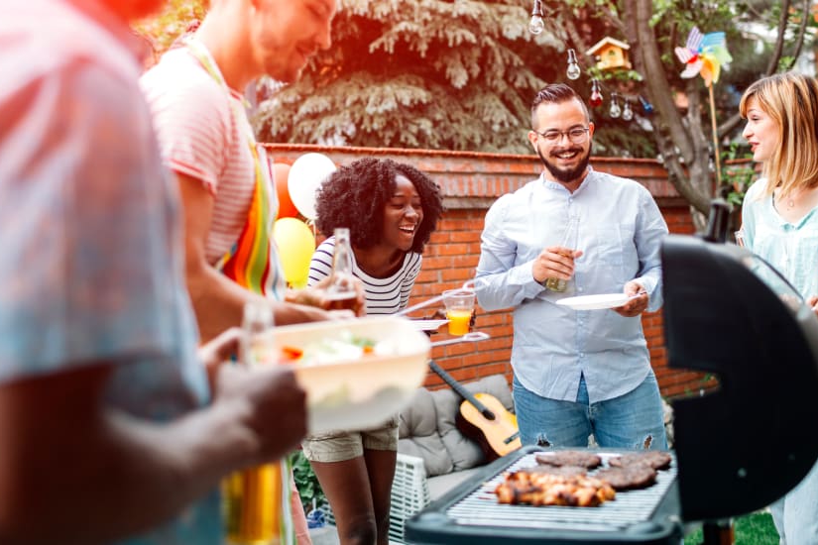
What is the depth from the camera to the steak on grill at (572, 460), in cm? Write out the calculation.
Edge pixels: (536, 457), (602, 461)
Real size across the line of sight ≈ 18.2 cm
Size in pixels = √((602 − 536)² + (461 − 457)²) = 66 px
Focal length ≈ 800 px
Distance from the camera = focal length × real size / size in pixels = 800 × 18.2 / 66 = 220.6 cm
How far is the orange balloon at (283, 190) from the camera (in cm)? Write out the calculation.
Edge pixels: (282, 161), (287, 217)
Real size across the line of sight ≈ 32.5 cm
Size in pixels = √((287 − 282)² + (217 − 161)²) = 56 px
Distance from the camera = focal length × real size / size in pixels = 800 × 32.5 / 56 = 464.3 cm
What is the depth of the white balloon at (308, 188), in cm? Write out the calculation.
Edge pixels: (324, 154), (300, 214)
Real size across the line of sight ≈ 36.2 cm
Size in pixels = √((324 − 300)² + (214 − 154)²) = 65 px
Distance from the camera = focal length × real size / size in pixels = 800 × 36.2 / 65 = 445.5 cm
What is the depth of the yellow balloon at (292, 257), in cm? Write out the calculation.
Edge pixels: (288, 217), (303, 287)
Real size across the line of sight ≈ 37.7 cm
Size in pixels = √((303 − 288)² + (287 − 217)²) = 72 px
Distance from the camera = focal length × real size / size in pixels = 800 × 37.7 / 72 = 418.9 cm
